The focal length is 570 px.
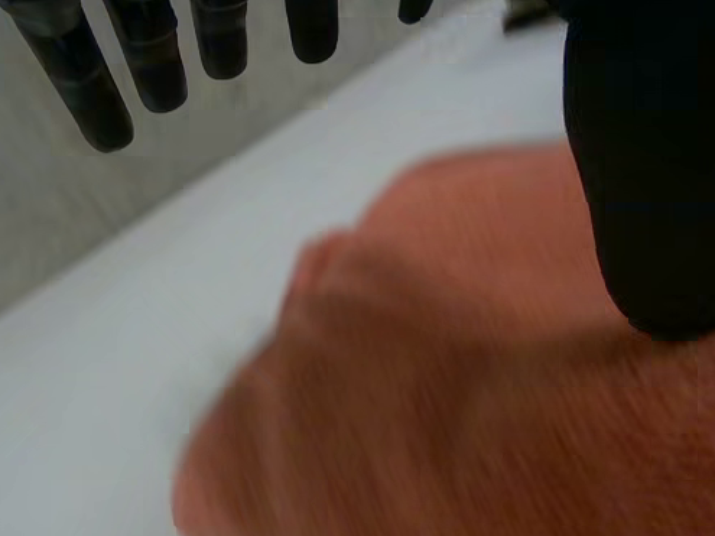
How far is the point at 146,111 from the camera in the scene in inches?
25.00

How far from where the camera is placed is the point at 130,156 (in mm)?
634

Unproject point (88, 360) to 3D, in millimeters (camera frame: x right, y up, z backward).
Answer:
(-196, -67, -401)

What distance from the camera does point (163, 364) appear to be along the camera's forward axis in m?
0.35

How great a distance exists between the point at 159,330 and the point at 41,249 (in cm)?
29.2

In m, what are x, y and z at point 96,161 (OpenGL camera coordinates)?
(-0.290, 0.119, -0.613)

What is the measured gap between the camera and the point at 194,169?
681 millimetres

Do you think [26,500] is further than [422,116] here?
No

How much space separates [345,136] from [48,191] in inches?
12.74

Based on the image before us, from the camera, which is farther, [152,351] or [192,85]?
[192,85]

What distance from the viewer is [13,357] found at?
0.47m

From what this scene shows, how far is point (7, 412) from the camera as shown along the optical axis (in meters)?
0.39

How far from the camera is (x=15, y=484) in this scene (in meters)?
0.30

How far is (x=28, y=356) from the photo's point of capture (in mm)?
454

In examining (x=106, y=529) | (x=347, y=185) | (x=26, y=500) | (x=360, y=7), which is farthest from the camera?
(x=360, y=7)

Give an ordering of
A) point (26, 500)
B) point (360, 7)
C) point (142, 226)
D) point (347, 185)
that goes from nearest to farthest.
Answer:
point (26, 500) → point (347, 185) → point (142, 226) → point (360, 7)

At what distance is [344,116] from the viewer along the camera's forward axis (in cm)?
68.1

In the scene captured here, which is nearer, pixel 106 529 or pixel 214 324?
pixel 106 529

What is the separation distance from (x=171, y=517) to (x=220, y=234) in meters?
0.31

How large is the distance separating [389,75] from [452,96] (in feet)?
0.77

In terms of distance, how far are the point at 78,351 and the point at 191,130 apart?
0.34 metres

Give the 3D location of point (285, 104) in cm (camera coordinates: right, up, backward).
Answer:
(-9.5, 21.3, -73.8)

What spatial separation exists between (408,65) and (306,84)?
0.14 meters
